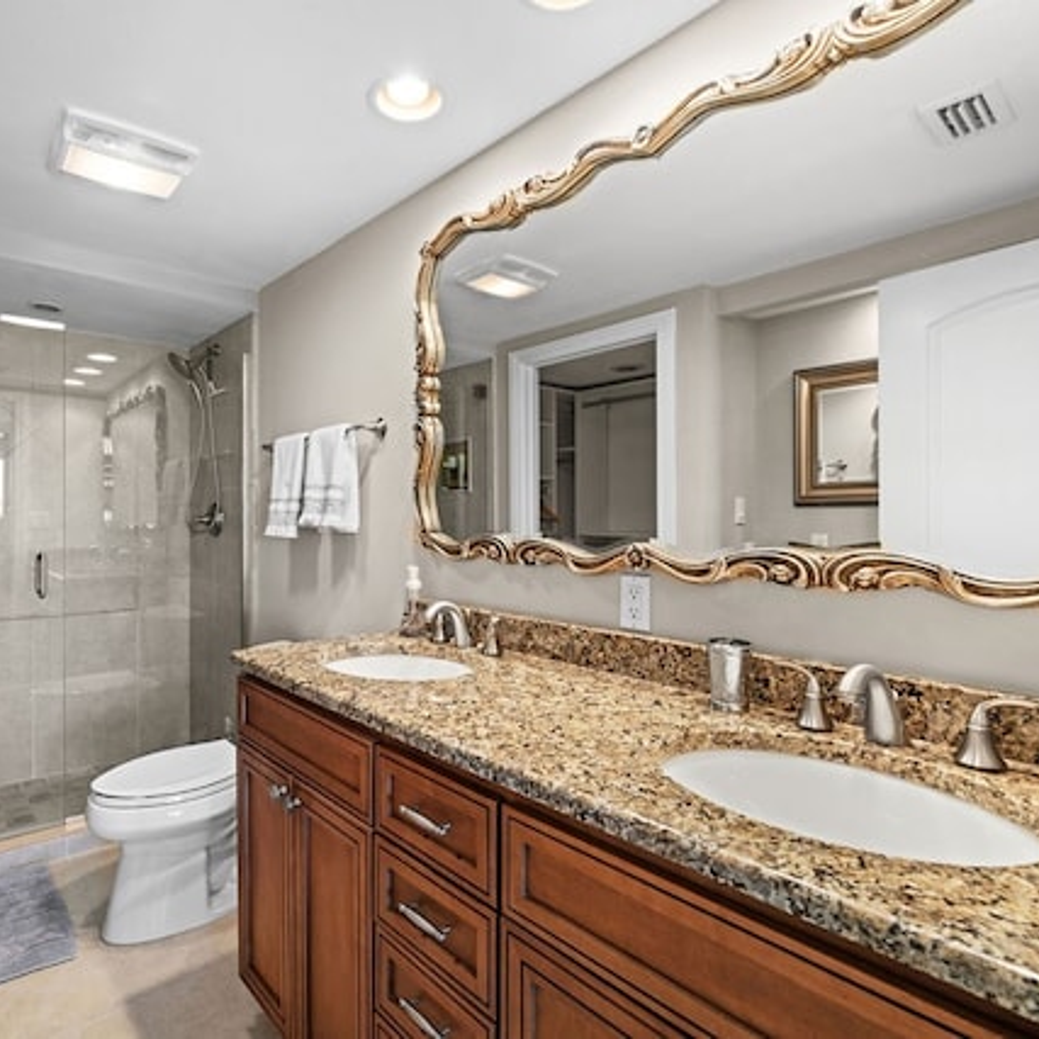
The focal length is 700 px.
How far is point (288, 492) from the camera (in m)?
2.523
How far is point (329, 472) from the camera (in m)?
2.335
